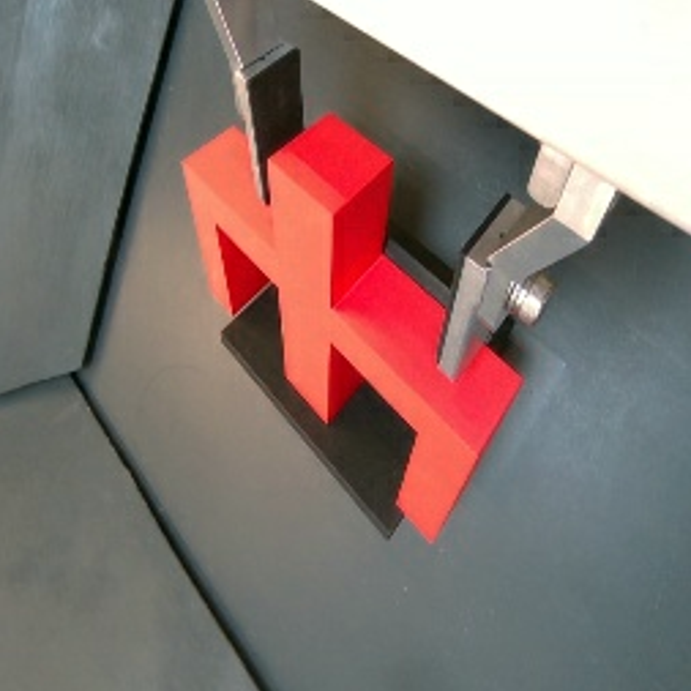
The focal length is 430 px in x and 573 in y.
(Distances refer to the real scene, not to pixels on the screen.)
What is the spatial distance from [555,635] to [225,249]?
0.670 ft

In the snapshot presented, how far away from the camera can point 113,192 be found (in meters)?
0.309

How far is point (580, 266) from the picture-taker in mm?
180

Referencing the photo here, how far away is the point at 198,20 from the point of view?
27.8cm

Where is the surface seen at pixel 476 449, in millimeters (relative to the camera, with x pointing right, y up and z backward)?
(41, -24, -133)

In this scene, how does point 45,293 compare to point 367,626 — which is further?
point 45,293

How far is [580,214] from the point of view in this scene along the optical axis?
0.292 feet

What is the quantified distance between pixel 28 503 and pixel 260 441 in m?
0.202

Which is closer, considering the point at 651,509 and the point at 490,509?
the point at 651,509

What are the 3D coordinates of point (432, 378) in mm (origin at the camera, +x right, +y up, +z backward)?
(29, -8, -145)

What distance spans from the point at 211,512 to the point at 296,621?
8.3cm

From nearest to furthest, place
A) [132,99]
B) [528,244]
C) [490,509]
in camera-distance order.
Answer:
[528,244], [490,509], [132,99]

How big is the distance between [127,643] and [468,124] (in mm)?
320

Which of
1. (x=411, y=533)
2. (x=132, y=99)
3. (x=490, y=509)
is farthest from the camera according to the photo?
(x=132, y=99)

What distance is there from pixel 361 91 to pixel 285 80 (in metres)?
0.090

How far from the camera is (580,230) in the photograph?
3.57 inches

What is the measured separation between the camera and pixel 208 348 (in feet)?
0.952

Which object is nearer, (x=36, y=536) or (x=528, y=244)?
(x=528, y=244)

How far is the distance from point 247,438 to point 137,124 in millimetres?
184

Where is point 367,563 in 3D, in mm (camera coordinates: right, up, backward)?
(12, -92, -238)

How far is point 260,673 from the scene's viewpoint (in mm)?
283

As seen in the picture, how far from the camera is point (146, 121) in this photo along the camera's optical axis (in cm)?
31.1

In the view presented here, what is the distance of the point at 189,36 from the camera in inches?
11.12
